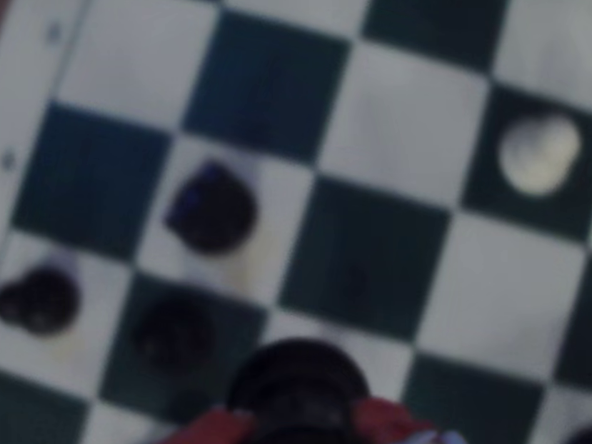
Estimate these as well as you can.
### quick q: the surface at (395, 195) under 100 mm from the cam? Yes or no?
no

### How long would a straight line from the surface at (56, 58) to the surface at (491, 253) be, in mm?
approximately 129 mm

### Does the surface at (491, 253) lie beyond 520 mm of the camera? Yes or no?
no

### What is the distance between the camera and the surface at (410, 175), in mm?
approximately 226 mm

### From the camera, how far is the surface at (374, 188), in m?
approximately 0.226 m

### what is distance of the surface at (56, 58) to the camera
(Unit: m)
approximately 0.233 m

